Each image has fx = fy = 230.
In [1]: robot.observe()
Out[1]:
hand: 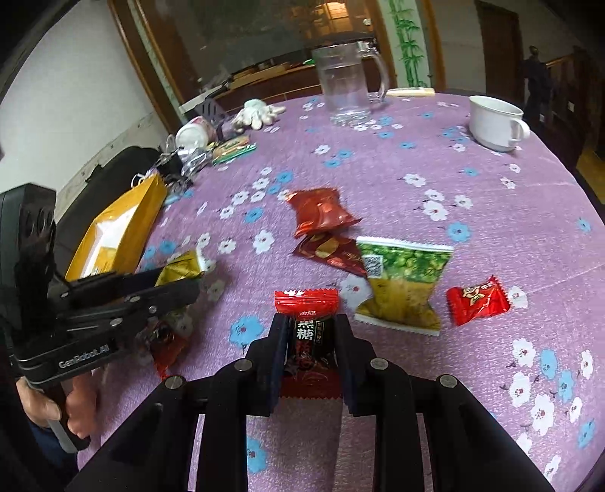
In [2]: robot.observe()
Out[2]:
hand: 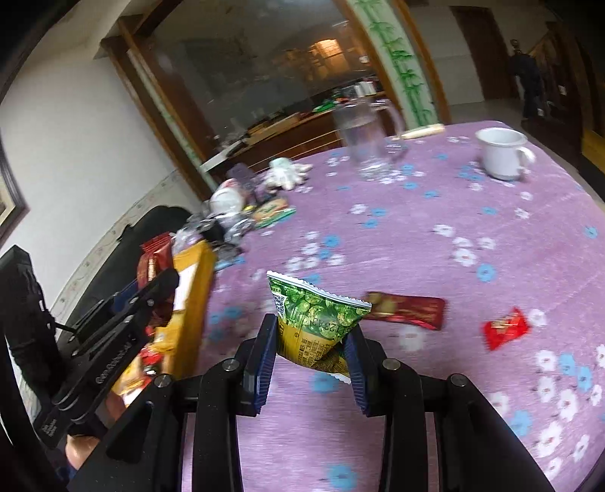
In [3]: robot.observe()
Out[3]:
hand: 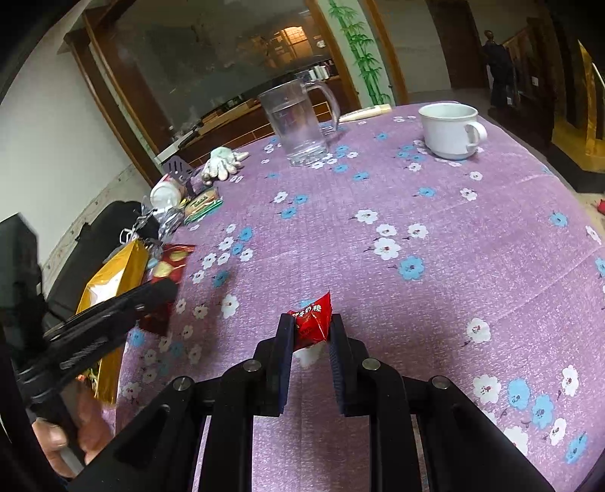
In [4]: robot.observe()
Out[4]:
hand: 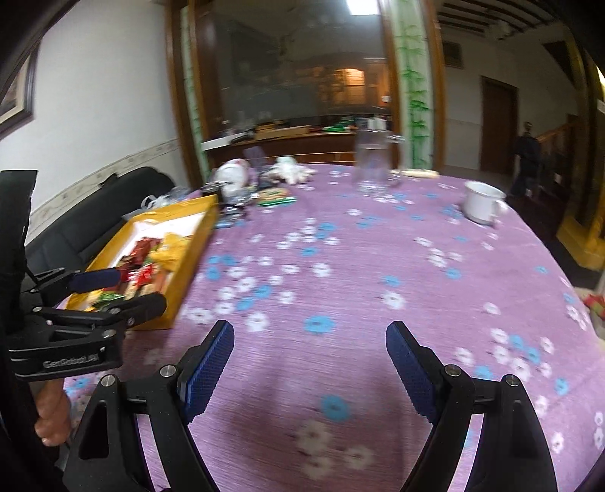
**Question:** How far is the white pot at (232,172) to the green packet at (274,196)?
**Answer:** Approx. 17.4 cm

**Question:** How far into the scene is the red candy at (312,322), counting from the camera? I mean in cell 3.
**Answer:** Approx. 11.2 cm

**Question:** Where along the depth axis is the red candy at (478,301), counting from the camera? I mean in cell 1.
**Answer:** Approx. 10.9 cm

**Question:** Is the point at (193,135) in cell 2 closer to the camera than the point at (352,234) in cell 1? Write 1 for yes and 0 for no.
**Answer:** 0

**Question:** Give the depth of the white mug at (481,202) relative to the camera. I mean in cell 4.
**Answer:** Approx. 33.2 cm

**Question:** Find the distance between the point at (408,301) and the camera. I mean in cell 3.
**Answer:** Approx. 15.7 cm

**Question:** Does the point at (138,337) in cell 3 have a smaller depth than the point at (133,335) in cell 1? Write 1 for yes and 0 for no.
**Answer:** 0

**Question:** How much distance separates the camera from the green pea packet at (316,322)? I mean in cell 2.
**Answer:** Approx. 10.4 cm

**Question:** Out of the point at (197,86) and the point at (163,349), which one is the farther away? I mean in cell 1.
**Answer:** The point at (197,86)

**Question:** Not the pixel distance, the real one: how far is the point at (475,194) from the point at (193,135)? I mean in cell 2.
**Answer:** Approx. 164.0 cm

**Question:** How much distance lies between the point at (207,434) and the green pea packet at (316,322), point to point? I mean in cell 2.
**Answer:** Approx. 6.9 cm

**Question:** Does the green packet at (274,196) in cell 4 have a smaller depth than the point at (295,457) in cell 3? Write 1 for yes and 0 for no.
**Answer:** 0

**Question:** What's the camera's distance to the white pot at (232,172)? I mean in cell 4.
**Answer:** Approx. 57.0 cm

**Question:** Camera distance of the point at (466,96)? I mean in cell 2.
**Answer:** Approx. 245.3 cm

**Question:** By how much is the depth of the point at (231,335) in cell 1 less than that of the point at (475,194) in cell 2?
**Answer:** 9.7 cm

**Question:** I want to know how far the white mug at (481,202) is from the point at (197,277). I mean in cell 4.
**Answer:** Approx. 49.2 cm

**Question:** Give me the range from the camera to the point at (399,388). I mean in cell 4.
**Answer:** Approx. 15.6 cm

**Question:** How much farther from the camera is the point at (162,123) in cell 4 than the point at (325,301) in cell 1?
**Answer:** 125.3 cm

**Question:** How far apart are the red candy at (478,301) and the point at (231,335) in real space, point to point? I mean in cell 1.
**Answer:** Approx. 16.8 cm

